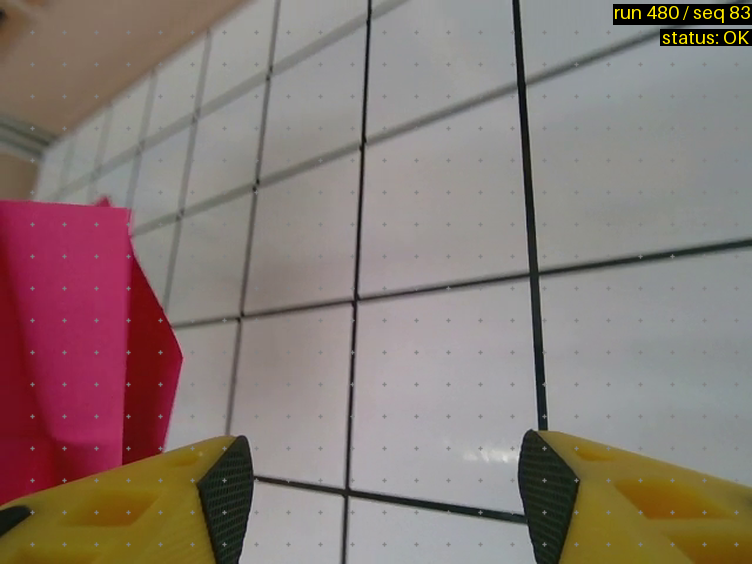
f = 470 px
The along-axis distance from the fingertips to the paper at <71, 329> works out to 3 inches.
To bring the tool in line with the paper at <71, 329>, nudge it left.
